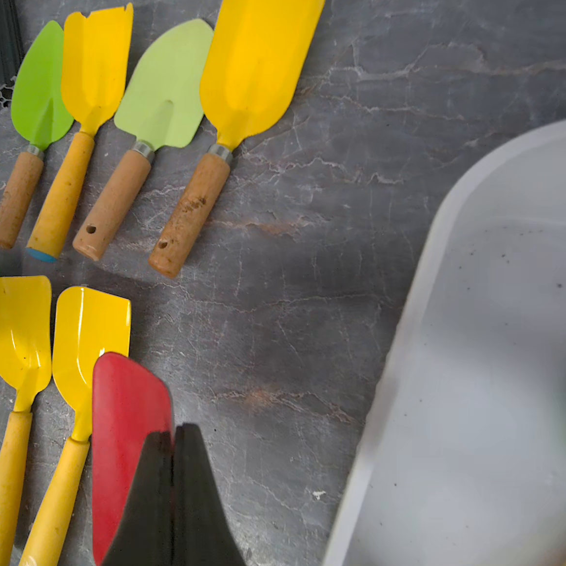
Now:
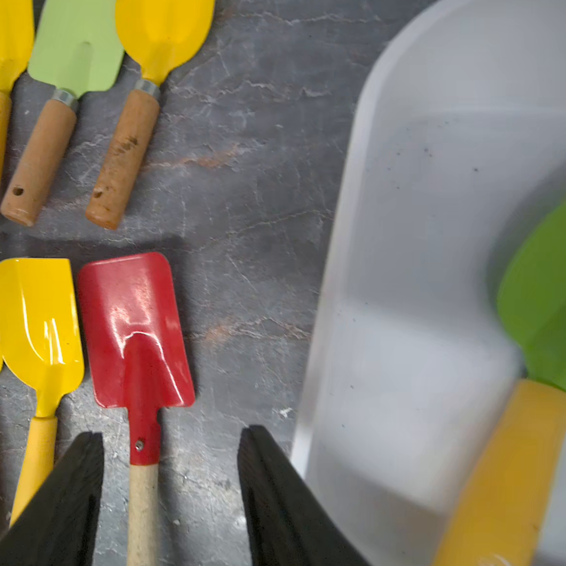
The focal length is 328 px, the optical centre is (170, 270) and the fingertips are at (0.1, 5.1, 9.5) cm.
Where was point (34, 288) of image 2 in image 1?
[92, 317]
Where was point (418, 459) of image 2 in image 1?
out of view
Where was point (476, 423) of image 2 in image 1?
[534, 561]
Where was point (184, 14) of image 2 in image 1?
[265, 88]
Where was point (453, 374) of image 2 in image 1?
[511, 500]
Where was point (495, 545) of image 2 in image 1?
out of view
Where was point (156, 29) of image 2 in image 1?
[236, 98]
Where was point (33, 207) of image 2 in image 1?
[101, 245]
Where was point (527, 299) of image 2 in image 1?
out of view
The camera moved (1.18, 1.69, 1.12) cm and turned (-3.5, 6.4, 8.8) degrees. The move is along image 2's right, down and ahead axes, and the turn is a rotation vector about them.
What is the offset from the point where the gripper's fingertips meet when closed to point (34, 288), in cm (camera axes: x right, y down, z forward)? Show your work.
Same point in image 1: (92, 317)
Lens distortion: small, but non-square pixels can throw off triangulation
Depth ≈ 22.6 cm
Right of the camera ≈ -9.3 cm
Down from the camera ≈ 1.1 cm
From the fingertips = (right, down, depth) − fingertips = (-9.3, 1.1, 22.6) − (0.1, 5.1, 9.5) = (-9.4, -4.0, 13.1) cm
Would the fingertips close on that exact spot? no
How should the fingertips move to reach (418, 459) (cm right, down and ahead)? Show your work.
Same point in image 1: out of view, so can't triangulate
Depth ≈ 16.3 cm
Right of the camera ≈ 12.3 cm
Down from the camera ≈ 8.8 cm
From the fingertips = (right, down, depth) − fingertips = (12.3, 8.8, 16.3) − (0.1, 5.1, 9.5) = (12.2, 3.7, 6.8) cm
Would the fingertips close on that exact spot? no
